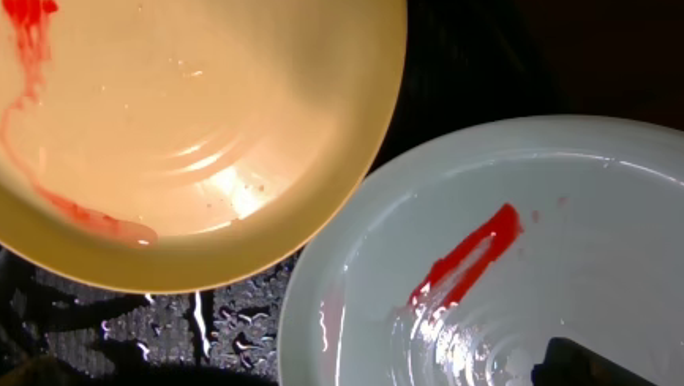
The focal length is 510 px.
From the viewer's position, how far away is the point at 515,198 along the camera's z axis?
0.18 metres

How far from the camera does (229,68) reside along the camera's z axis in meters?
0.18

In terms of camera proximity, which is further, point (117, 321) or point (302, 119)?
point (117, 321)

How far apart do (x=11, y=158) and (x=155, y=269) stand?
7.1 cm

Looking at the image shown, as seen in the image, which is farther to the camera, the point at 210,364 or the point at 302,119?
the point at 210,364

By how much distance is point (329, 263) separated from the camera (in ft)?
0.63

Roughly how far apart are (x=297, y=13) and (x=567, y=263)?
0.12 metres

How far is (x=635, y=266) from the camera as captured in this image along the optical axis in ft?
0.58

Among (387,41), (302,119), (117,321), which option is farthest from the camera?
(117,321)

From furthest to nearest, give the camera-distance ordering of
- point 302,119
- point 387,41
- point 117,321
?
1. point 117,321
2. point 302,119
3. point 387,41

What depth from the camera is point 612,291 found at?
18.1 cm

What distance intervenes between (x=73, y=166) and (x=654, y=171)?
0.653 feet

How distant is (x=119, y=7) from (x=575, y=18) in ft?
0.52

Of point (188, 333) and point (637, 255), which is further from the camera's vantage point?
point (188, 333)

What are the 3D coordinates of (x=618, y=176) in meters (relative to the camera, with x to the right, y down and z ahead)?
(0.084, -0.005, 0.166)

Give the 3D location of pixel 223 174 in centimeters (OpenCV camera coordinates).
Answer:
(-4.5, -0.7, 19.1)

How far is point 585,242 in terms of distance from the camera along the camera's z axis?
0.18 m

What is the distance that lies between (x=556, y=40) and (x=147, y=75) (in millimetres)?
146

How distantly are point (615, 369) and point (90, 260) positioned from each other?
0.589 ft

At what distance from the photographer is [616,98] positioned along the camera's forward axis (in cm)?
19.5

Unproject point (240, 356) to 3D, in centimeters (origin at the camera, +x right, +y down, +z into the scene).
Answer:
(-4.4, 7.1, 21.6)

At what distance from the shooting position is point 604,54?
0.19 m

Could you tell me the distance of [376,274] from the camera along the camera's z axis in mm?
194
